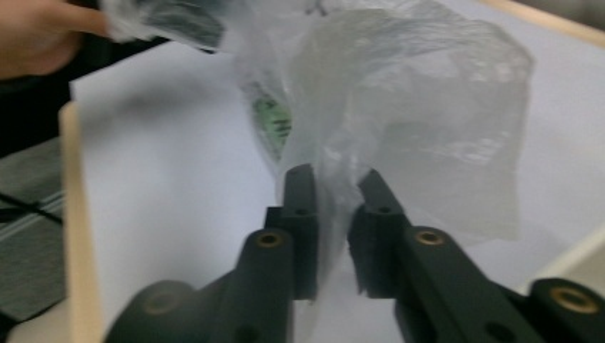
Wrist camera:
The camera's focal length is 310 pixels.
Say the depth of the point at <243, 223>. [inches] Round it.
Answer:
Approx. 10 in
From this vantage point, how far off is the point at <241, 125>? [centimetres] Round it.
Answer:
Approx. 32 cm
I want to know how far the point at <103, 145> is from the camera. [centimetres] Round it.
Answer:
Approx. 35 cm
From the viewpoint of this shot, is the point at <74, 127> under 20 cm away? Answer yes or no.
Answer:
No
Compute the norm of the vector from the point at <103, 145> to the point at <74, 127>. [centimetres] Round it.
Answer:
Approx. 7 cm
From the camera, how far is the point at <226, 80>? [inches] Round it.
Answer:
Approx. 15 in
